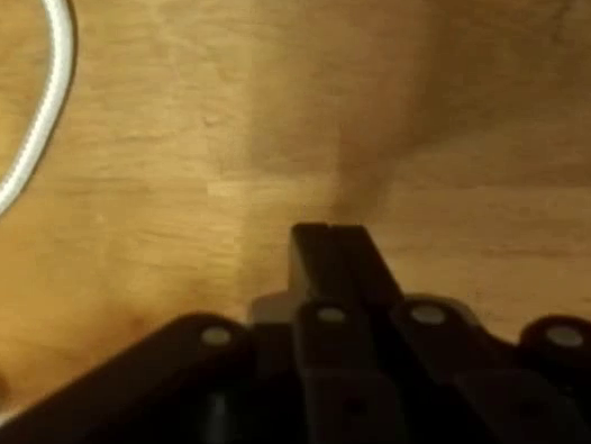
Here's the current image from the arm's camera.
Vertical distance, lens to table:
21.4cm
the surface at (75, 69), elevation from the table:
0.0cm
